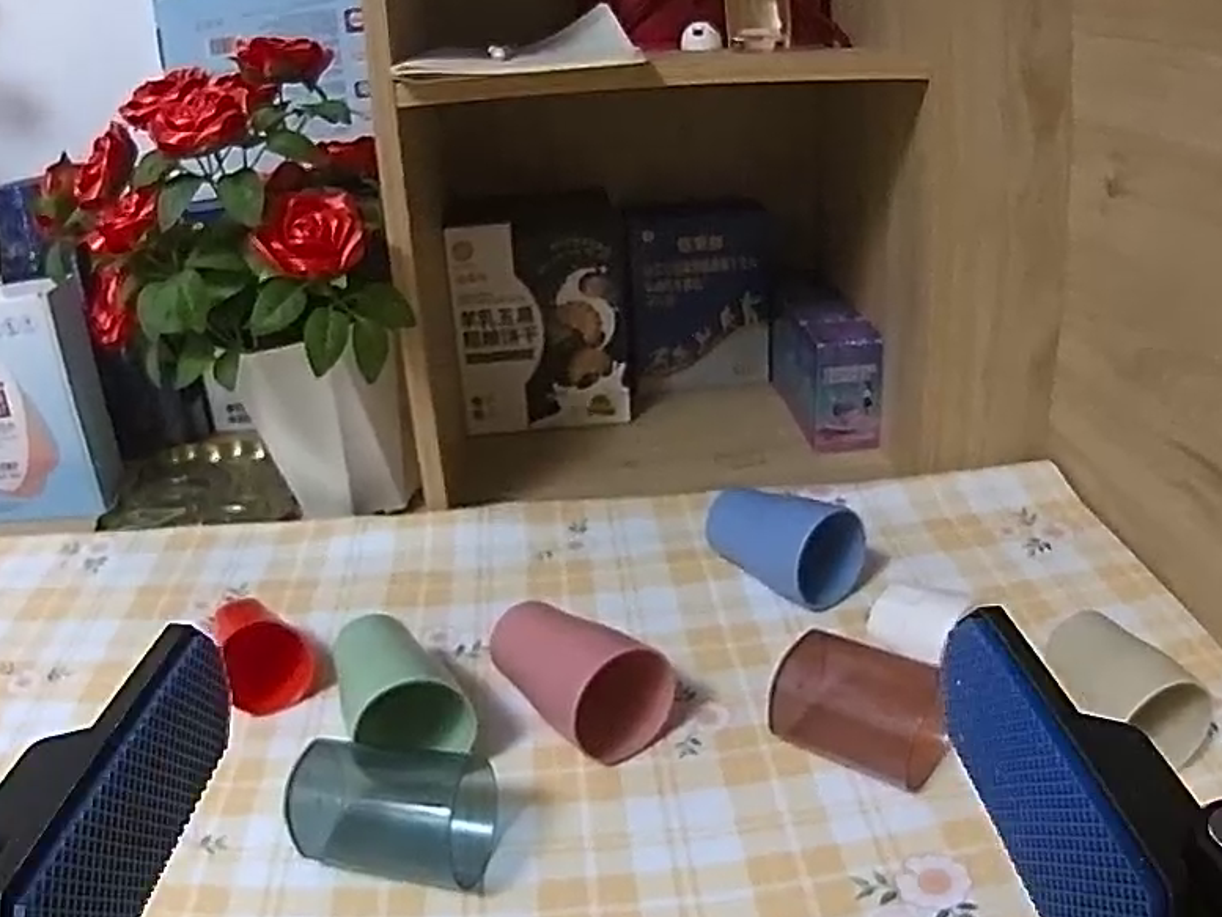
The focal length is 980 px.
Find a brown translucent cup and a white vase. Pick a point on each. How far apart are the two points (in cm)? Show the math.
Brown translucent cup: pixel (859, 707), depth ≈ 48.0 cm
White vase: pixel (335, 436), depth ≈ 79.7 cm
Difference across the image ≈ 37.2 cm
Depth difference = 79.7 − 48.0 = 31.7 cm
Total distance = √(difference across the image² + depth difference²) = √(37.2² + 31.7²) = 48.9 cm
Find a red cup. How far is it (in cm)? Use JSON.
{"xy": [265, 656], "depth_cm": 59.0}
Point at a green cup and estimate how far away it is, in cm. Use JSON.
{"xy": [397, 699], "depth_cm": 53.9}
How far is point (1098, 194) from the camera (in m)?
0.68
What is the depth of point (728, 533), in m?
0.69
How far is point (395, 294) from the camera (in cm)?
72.6
